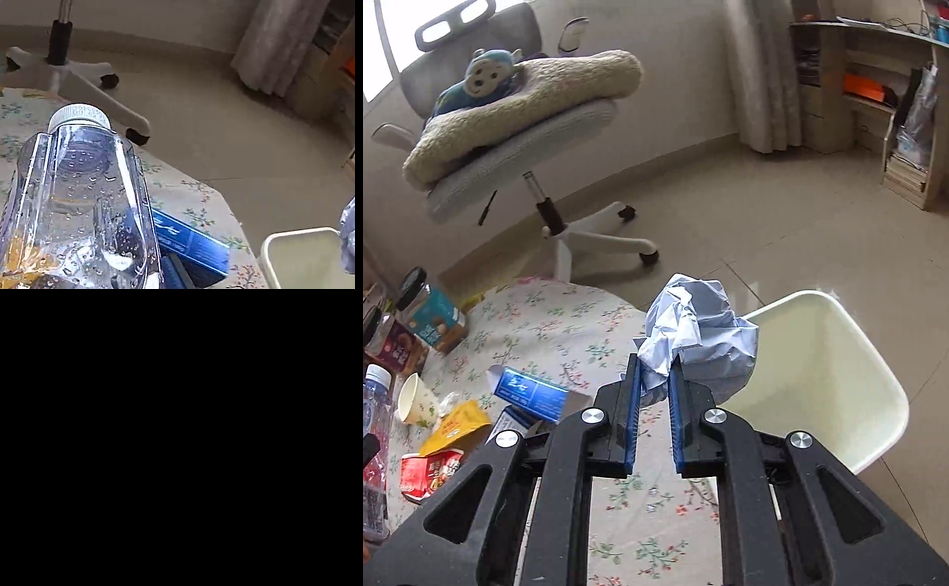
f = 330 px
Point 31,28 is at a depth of 113 cm.
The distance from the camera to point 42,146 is 13 cm.
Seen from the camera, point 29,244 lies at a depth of 9 cm.
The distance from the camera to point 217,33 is 157 cm.
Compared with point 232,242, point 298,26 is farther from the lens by 95 cm.
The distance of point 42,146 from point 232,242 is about 32 cm.
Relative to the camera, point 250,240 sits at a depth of 81 cm.
